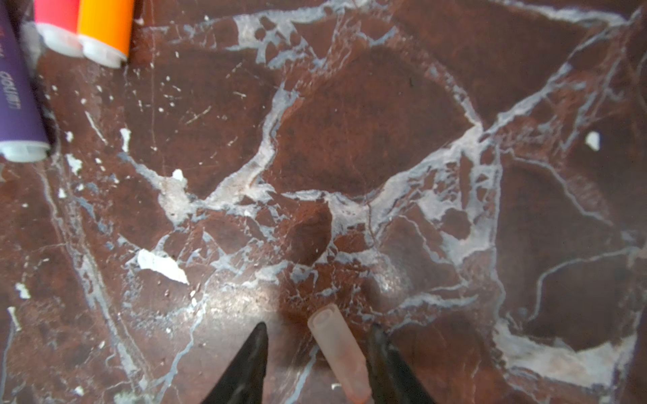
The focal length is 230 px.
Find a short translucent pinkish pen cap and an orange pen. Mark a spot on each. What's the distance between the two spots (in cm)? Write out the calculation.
Short translucent pinkish pen cap: at (327, 324), depth ~ 10.6 cm
Orange pen: at (104, 15), depth ~ 9.1 cm
Offset across the image ~ 15.2 cm
Depth offset = 10.6 - 9.1 = 1.5 cm
Total distance = sqrt(offset across the image**2 + depth offset**2) = sqrt(15.2**2 + 1.5**2) = 15.3 cm
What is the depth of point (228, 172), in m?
0.105
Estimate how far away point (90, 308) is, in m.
0.114
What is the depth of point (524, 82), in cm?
9.7
